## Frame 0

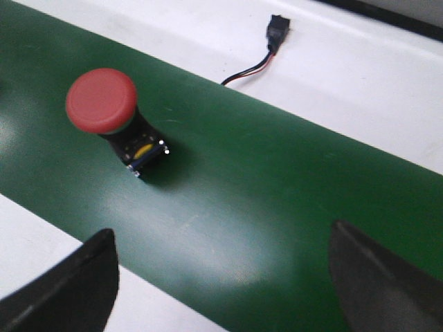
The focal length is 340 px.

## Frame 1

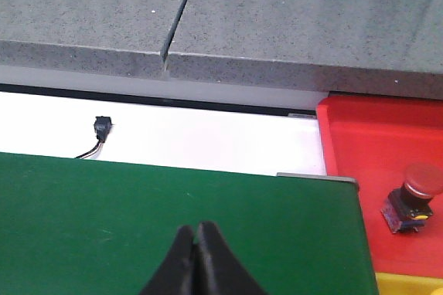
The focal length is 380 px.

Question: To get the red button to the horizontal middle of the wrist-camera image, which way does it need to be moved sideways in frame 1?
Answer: left

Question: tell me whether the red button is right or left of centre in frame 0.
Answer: left

